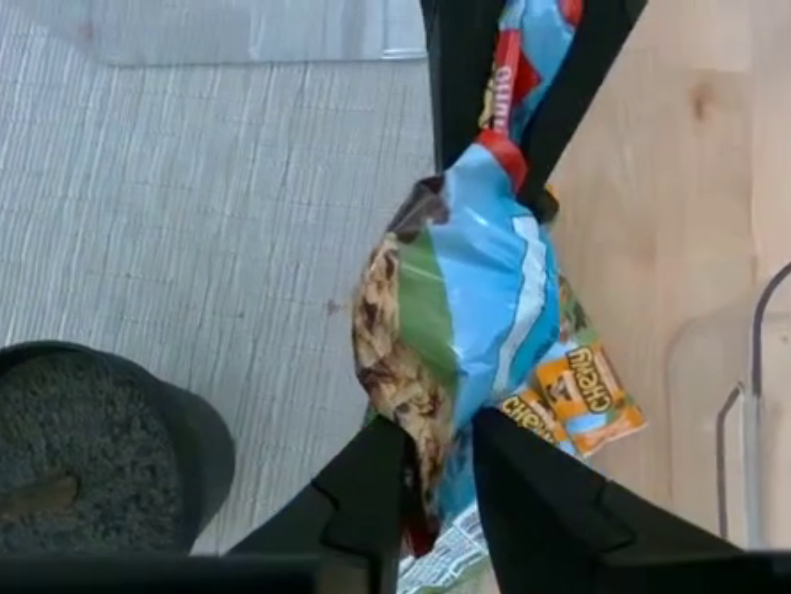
Q1. Quick one: gripper-relative move to the blue bar at 484,292, all three components in metres? Use signs: + is right and up and forward.
A1. +0.005, +0.031, -0.015

